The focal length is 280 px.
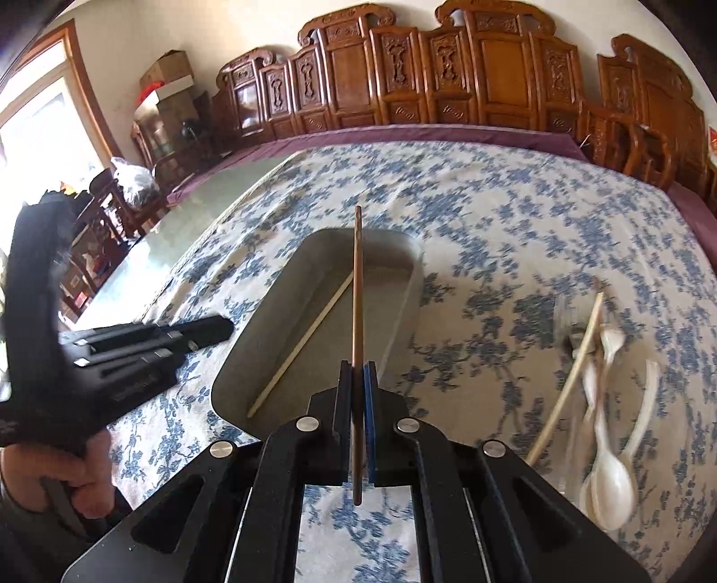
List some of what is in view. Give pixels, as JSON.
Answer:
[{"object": "brown chopstick", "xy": [357, 292]}, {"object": "spoons", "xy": [604, 475]}]

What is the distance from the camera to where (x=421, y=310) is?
256mm

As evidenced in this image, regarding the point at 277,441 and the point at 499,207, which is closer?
the point at 277,441

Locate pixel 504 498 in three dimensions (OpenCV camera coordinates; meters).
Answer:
(0.035, 0.047, 0.046)

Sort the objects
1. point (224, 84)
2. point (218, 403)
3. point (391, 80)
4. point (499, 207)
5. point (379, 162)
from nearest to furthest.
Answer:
point (218, 403) → point (499, 207) → point (379, 162) → point (391, 80) → point (224, 84)

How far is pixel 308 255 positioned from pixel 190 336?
162 mm

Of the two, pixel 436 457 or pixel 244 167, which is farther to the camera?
pixel 244 167

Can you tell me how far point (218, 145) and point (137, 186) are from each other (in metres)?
0.636

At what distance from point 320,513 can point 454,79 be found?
53.20 inches

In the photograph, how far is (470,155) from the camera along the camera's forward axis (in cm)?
45.9

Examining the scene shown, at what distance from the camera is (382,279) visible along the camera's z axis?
288 mm

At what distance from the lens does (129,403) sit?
81 mm

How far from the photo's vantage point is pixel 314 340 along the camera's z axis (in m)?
0.260

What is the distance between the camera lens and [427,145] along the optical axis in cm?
52.2

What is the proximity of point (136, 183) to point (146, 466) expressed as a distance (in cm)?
188.1

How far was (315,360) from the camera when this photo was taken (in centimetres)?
24.6

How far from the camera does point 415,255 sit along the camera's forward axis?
25.4 centimetres

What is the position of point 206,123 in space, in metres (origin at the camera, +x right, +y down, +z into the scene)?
(-1.040, -1.236, 1.398)
